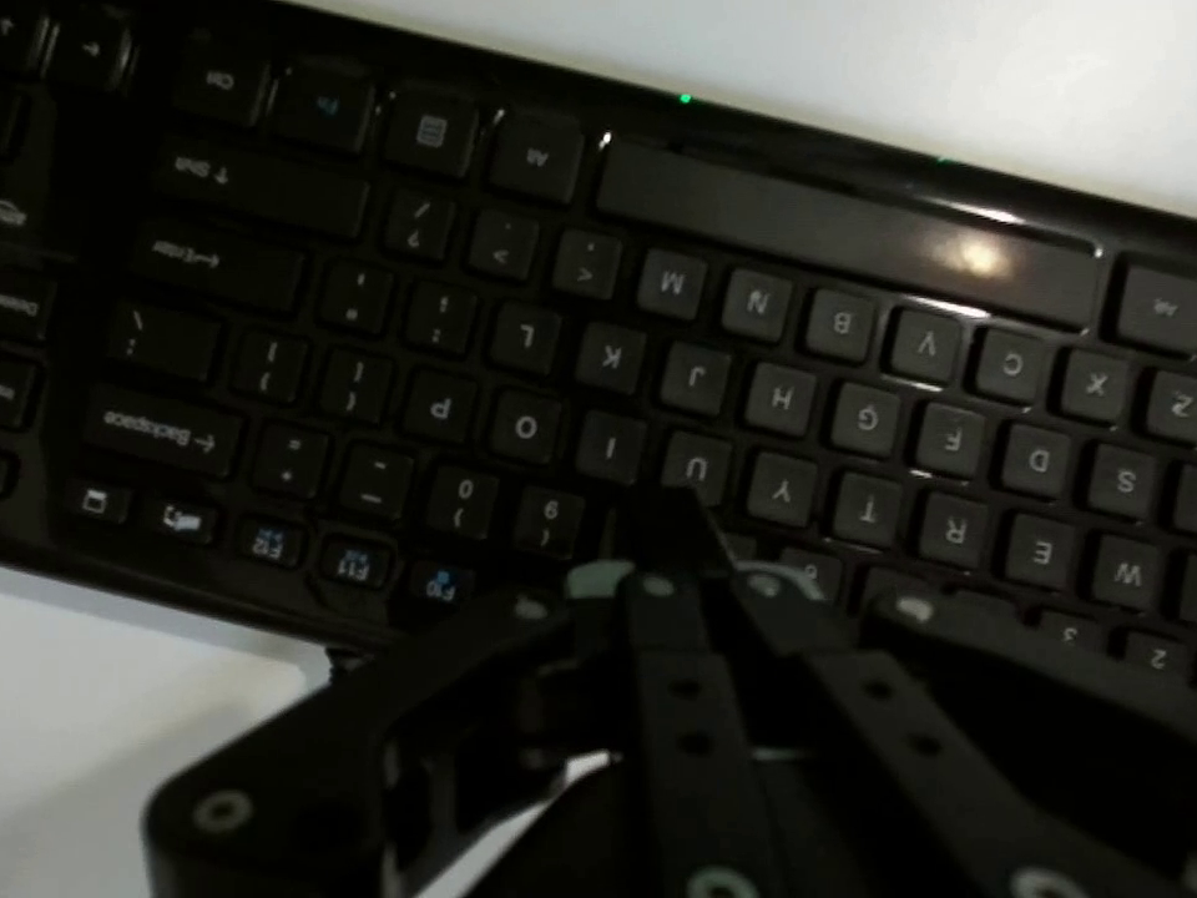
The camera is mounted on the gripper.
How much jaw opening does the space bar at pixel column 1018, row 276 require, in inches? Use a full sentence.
The real-world width of the space bar at pixel column 1018, row 276 is close to 0.6 inches.
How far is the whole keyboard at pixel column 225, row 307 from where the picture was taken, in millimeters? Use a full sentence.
The whole keyboard at pixel column 225, row 307 sits 201 millimeters from the camera.
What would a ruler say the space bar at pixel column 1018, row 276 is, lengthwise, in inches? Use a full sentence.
The span of the space bar at pixel column 1018, row 276 along its longest direction is 4.3 inches.
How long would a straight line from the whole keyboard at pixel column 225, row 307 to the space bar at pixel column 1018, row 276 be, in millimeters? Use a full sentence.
The whole keyboard at pixel column 225, row 307 and the space bar at pixel column 1018, row 276 sit about 173 millimeters from each other.
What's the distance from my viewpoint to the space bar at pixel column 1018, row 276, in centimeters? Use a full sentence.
The space bar at pixel column 1018, row 276 has a depth from the camera of 19.9 centimeters.
